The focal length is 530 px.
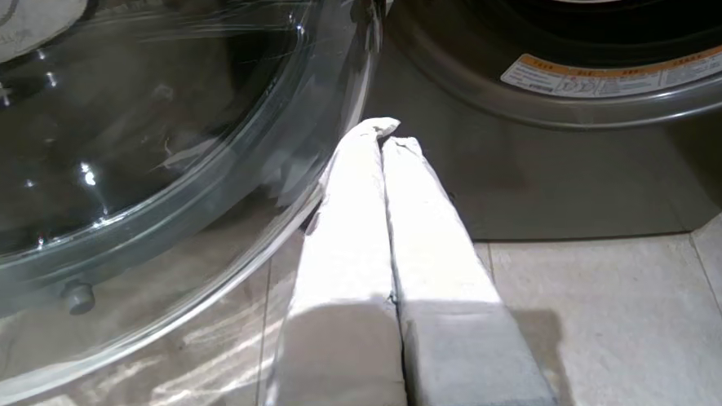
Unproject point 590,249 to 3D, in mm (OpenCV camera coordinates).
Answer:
(355, 72, 849)

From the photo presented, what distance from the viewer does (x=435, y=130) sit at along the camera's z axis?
591mm

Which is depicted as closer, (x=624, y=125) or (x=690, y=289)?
(x=624, y=125)

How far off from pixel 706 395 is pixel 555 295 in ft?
0.737

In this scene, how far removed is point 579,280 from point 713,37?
15.73 inches

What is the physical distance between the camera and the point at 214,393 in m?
0.692

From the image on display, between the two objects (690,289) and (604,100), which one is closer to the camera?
(604,100)

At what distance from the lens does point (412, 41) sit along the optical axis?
1.654 feet

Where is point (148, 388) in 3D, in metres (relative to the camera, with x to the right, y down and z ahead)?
(-0.280, 0.243, 0.686)

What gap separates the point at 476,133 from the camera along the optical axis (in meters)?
0.598

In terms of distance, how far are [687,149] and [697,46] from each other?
148 mm

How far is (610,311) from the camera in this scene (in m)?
0.799

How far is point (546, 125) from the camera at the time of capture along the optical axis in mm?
591

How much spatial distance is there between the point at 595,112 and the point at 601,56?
0.068 metres

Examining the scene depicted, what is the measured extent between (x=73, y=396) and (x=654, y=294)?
0.832 m

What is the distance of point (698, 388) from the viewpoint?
0.749 m

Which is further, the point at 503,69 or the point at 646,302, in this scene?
the point at 646,302

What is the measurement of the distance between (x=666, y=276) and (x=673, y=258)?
0.037m

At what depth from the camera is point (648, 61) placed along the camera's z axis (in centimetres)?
56.5

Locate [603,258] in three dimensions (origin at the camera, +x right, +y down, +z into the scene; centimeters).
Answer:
(37.3, 8.5, 84.5)

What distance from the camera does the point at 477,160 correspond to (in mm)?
641
